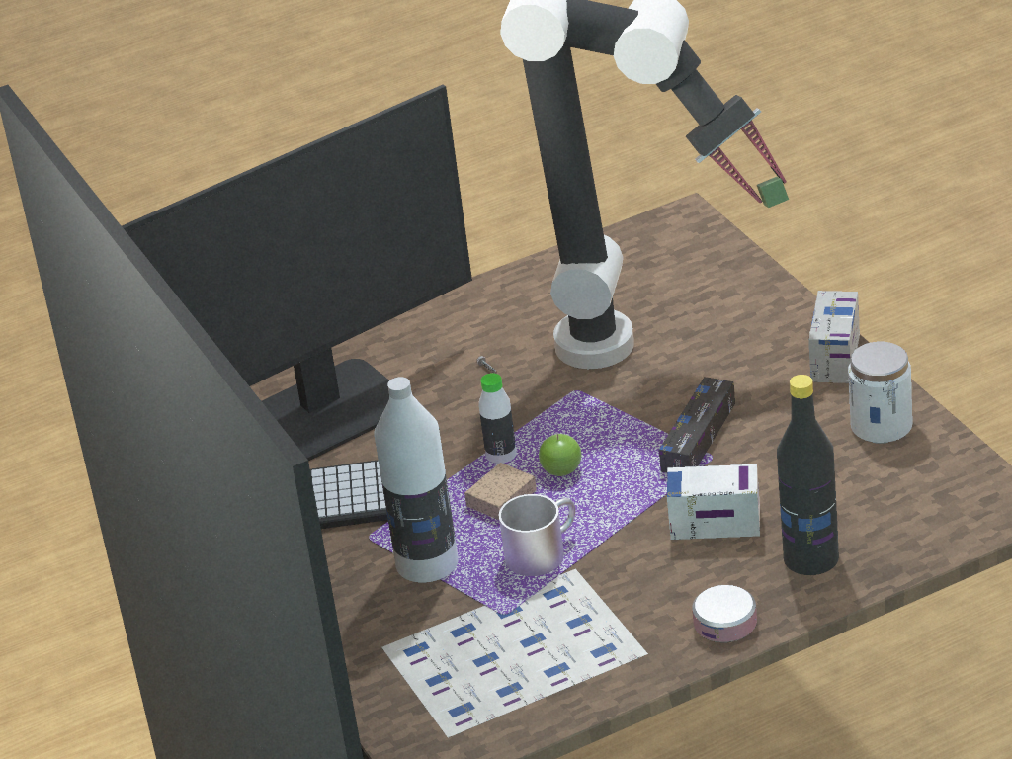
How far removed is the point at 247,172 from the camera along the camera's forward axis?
4102 millimetres

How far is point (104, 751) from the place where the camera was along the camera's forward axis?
5175mm

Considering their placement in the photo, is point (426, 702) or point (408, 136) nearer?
point (426, 702)

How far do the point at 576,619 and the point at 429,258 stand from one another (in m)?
0.688

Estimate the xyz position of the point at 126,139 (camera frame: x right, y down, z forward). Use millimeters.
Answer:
(-897, -566, 6889)

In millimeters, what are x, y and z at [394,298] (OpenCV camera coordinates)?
(-166, -121, 4364)

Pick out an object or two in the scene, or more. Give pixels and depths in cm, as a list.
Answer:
- bottle (415, 487): 394.7 cm
- mug (534, 533): 398.7 cm

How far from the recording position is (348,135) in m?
4.174

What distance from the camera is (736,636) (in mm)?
3873

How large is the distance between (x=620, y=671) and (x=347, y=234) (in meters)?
0.813

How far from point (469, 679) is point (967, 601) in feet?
5.365

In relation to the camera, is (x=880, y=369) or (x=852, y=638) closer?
(x=880, y=369)

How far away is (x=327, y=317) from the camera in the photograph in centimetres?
430.4

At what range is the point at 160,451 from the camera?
155.44 inches

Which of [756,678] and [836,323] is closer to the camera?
[836,323]

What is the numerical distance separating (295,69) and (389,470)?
3271mm

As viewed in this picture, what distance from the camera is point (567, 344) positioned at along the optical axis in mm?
4411

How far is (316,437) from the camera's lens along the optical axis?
14.206ft
